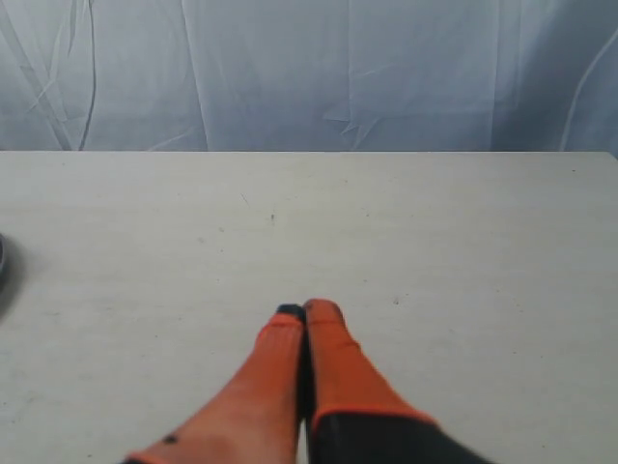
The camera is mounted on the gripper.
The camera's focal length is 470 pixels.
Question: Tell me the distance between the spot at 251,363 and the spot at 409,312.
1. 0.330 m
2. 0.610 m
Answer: 1

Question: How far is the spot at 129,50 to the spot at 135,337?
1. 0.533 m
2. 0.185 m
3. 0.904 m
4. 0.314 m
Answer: 1

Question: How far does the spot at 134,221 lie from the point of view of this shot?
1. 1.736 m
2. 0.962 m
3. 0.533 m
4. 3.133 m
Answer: 3

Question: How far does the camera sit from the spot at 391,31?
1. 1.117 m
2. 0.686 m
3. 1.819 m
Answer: 2

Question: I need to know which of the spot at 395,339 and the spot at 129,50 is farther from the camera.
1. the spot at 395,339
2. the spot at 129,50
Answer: 2

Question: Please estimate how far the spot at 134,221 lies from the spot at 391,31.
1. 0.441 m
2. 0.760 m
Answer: 1

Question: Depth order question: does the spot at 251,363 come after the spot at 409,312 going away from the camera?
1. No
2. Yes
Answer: 1

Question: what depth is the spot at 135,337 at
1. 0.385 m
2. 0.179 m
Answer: 1

